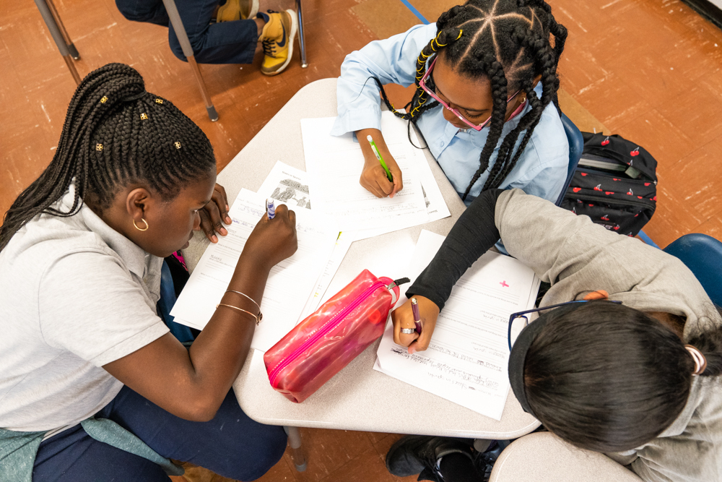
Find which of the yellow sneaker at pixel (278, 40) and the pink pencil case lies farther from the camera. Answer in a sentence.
Between the yellow sneaker at pixel (278, 40) and the pink pencil case, the object deeper in the scene is the yellow sneaker.
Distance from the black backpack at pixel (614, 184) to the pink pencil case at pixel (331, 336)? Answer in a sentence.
Measured point to point, the pink pencil case at pixel (331, 336) and the black backpack at pixel (614, 184) are 779 millimeters apart.
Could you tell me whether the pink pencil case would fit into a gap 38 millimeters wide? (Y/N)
N.
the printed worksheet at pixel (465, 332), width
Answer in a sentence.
The real width of the printed worksheet at pixel (465, 332) is roughly 225 millimeters.
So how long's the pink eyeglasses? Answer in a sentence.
The estimate for the length of the pink eyeglasses is 161 millimeters.
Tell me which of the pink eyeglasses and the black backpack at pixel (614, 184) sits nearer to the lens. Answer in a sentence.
Between the pink eyeglasses and the black backpack at pixel (614, 184), the one that comes first in depth is the pink eyeglasses.
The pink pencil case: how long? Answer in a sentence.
Along its longest axis, the pink pencil case measures 232 millimeters.
